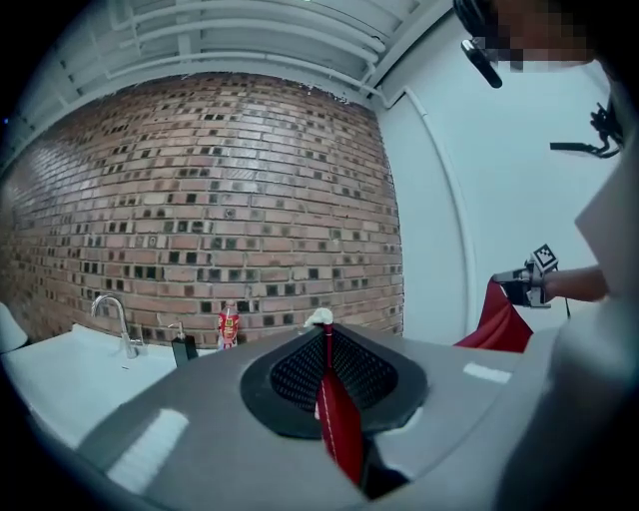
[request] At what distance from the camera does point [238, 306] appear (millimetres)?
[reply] about 517 millimetres
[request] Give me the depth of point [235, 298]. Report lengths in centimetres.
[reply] about 51.6 centimetres
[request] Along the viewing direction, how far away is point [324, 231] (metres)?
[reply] about 0.686 metres
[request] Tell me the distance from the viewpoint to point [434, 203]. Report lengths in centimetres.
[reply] about 66.0 centimetres
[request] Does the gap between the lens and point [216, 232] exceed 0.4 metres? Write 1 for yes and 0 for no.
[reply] 1
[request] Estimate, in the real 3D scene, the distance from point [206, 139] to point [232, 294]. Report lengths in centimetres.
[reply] about 72.8 centimetres
